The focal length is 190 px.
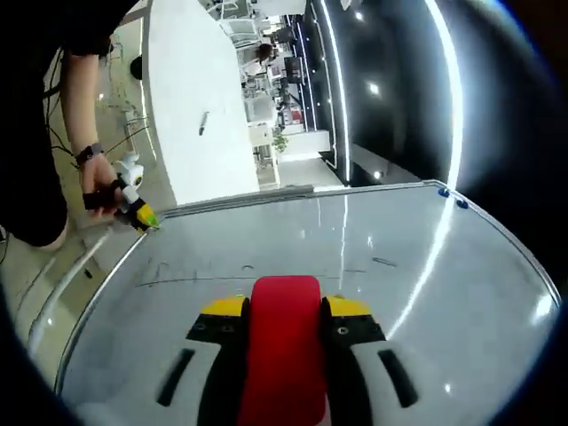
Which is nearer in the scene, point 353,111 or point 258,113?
point 258,113

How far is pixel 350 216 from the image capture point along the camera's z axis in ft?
0.78

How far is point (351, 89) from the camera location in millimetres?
3127

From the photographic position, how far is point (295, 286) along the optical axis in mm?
117

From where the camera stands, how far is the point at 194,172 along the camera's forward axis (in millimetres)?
508

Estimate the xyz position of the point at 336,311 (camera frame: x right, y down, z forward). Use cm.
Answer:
(2.6, 4.9, 8.4)

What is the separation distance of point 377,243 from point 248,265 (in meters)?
0.14

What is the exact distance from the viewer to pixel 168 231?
0.27m

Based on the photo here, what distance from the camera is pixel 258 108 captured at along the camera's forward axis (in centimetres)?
268.7

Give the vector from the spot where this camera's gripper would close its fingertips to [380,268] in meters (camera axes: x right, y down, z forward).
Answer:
(0.076, -0.007, 0.023)

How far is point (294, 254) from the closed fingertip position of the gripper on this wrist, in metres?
0.06

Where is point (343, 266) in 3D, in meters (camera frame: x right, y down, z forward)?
(0.054, 0.047, 0.161)

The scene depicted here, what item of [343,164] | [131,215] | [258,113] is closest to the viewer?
[131,215]

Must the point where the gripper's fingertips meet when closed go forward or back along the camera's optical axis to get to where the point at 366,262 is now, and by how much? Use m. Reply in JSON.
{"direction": "forward", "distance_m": 0.033}

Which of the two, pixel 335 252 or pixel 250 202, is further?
pixel 250 202

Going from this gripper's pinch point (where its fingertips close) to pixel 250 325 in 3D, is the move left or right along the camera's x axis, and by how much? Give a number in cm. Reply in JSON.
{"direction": "left", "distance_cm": 3.0}

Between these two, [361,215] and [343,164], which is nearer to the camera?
[361,215]

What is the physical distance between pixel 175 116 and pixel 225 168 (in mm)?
417

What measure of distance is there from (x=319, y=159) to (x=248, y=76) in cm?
451.0

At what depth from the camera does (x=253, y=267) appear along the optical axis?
176mm

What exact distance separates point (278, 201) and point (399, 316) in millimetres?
242

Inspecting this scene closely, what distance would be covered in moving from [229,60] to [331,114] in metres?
4.57

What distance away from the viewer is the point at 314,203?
0.924 ft

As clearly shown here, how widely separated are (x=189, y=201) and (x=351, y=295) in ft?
1.56

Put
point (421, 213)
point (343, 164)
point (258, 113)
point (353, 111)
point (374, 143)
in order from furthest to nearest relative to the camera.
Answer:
point (343, 164) > point (353, 111) > point (374, 143) > point (258, 113) > point (421, 213)

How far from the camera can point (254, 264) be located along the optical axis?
17.9cm

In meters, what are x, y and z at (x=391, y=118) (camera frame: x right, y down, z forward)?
(1.665, -1.516, 2.278)
